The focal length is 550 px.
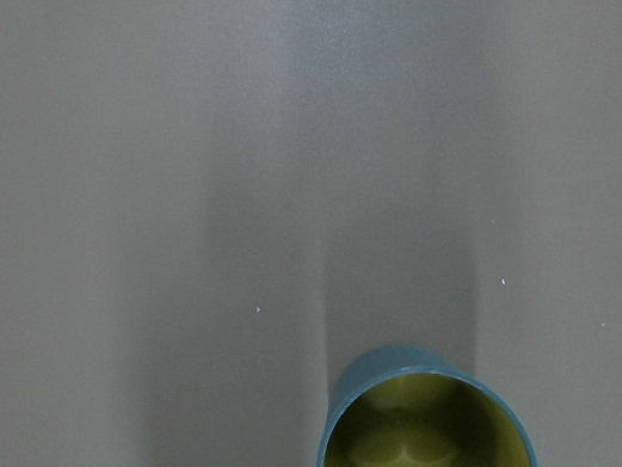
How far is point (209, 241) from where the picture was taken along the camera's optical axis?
0.311 meters

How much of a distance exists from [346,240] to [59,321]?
17.2 cm

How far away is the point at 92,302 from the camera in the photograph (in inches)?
12.33

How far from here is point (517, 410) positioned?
0.968 feet

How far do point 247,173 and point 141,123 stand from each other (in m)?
0.069

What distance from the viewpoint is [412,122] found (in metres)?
0.309

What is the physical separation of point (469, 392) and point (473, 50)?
0.609 feet

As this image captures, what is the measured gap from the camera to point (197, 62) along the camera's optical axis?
0.319 m

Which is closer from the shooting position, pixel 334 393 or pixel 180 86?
pixel 334 393

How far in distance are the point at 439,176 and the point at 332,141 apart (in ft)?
0.205

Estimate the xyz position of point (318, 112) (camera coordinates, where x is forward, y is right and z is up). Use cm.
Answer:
(31.3, 0.4, 6.8)

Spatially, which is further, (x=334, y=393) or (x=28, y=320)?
(x=28, y=320)

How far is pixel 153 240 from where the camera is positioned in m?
0.314

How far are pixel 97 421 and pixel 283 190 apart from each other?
6.61 inches

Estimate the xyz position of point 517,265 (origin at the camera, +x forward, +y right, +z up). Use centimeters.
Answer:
(30.0, 11.1, -1.7)

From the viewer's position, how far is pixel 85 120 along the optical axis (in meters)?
0.321

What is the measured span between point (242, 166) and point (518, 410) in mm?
200

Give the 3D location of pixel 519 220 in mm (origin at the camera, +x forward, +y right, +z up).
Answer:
(302, 113, 7)

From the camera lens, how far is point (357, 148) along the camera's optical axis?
0.310 meters

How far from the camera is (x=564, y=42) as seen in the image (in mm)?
307
